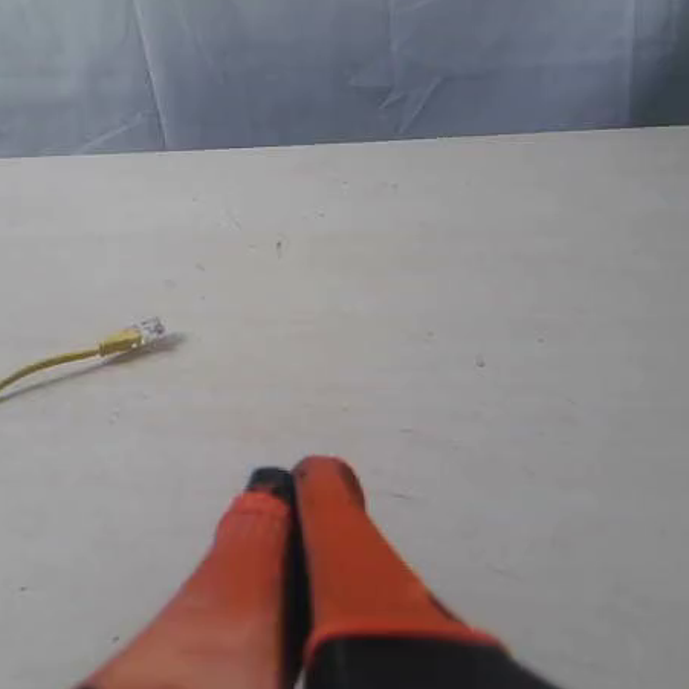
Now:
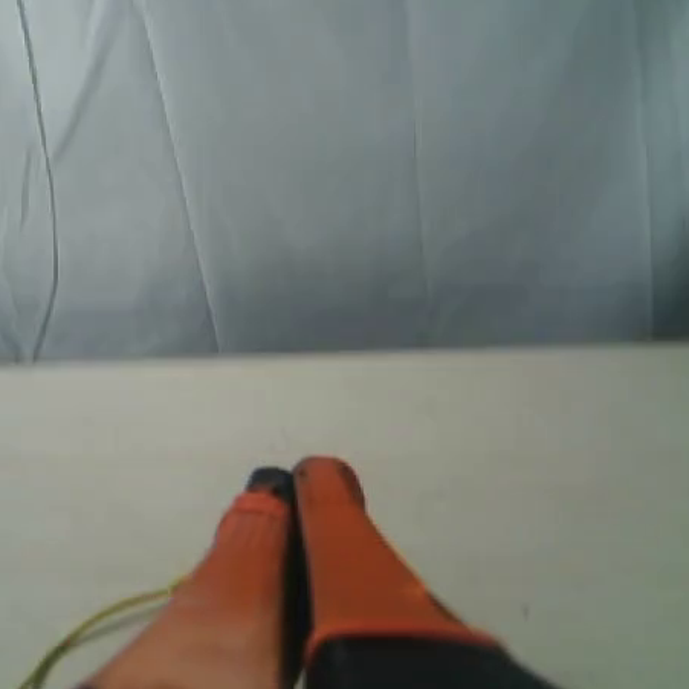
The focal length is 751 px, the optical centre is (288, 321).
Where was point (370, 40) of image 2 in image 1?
out of view
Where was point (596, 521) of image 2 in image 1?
[560, 263]
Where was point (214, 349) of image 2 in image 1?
[163, 146]
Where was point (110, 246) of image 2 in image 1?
[43, 23]
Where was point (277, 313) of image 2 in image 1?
[230, 103]
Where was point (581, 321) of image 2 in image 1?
[555, 106]
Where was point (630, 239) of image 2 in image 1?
[613, 6]
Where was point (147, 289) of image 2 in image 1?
[87, 76]
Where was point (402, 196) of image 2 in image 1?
out of view
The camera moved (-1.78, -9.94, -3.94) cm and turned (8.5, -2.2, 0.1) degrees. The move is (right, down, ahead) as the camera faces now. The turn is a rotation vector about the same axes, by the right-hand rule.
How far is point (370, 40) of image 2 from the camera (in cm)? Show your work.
Same point in image 1: out of view, so can't triangulate
Depth by eye ~ 71.1 cm
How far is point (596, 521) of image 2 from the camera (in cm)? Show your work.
Same point in image 1: (560, 263)
Lens distortion: small
Without the rotation = (560, 263) rotated by (-8.5, 2.2, -0.1) degrees = (593, 374)
Disparity in y = 374 - 521 = -147 px
Pixels from centre = 374 - 321 = 53 px
Depth = (focal length * move down - pixels from centre * move ahead) / disparity = (751 * (-9.94) - 53 * (-3.94)) / (-147) = (-7464.94 - (-208.82)) / (-147) = -7256.12 / (-147) = 49.4 cm
